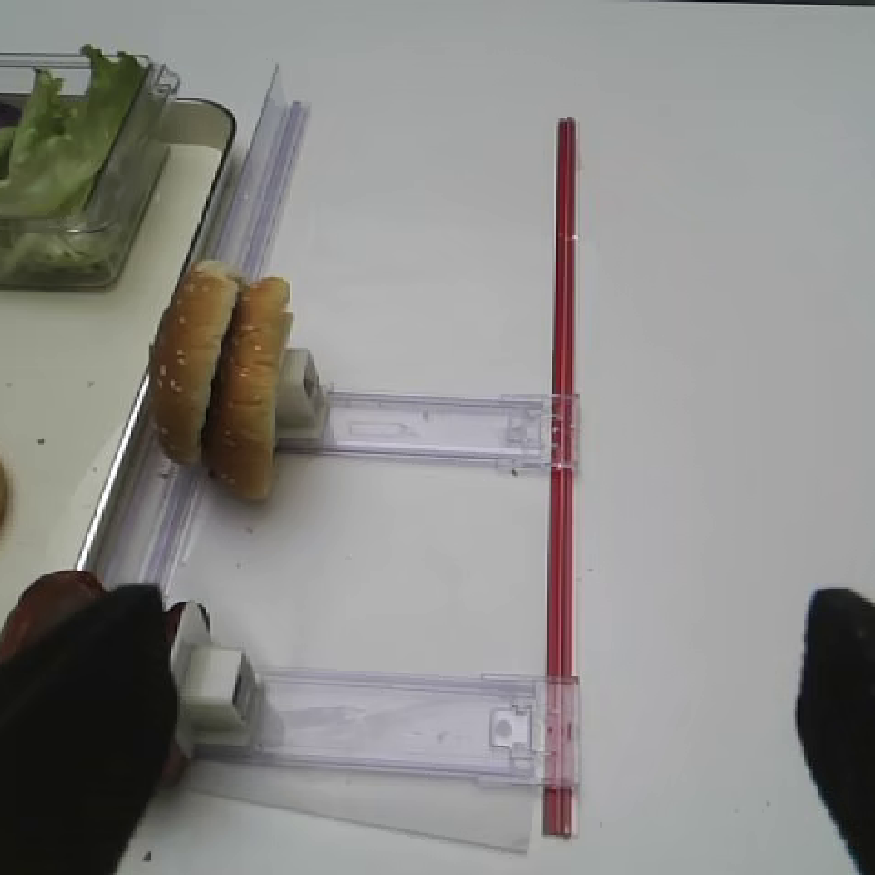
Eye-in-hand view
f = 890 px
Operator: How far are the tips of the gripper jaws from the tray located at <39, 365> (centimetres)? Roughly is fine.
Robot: 38 centimetres
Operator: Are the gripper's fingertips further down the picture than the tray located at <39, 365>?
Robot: yes
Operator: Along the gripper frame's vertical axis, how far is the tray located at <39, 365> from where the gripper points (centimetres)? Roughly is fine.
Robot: down by 6 centimetres
